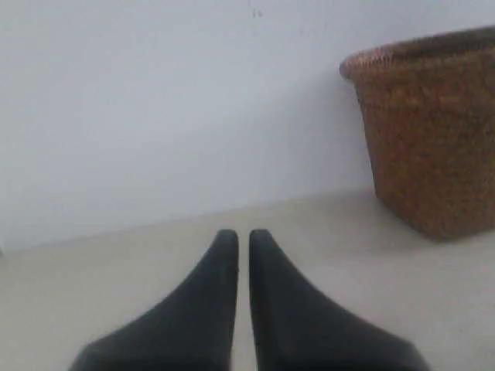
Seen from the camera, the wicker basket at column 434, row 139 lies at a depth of 46.2 centimeters.
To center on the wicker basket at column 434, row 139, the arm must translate right.
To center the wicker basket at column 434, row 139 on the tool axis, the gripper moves 22.5 centimeters to the right and 5.8 centimeters down.
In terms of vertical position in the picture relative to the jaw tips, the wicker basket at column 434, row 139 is further up.
